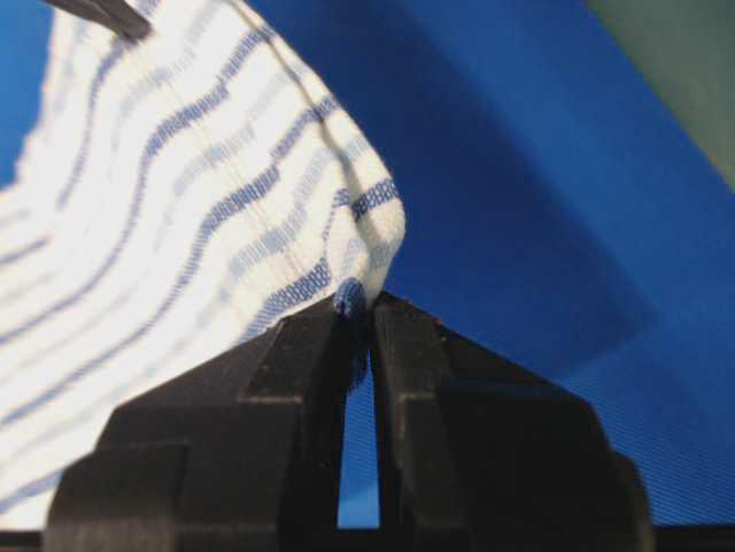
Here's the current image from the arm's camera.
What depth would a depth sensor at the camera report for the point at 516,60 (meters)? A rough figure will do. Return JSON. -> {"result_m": 0.31}
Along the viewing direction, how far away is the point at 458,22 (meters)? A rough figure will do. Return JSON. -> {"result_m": 0.31}
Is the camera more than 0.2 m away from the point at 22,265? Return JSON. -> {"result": true}
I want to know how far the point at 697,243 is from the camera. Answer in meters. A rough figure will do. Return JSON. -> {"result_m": 0.28}
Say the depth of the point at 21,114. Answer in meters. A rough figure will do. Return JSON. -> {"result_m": 0.29}
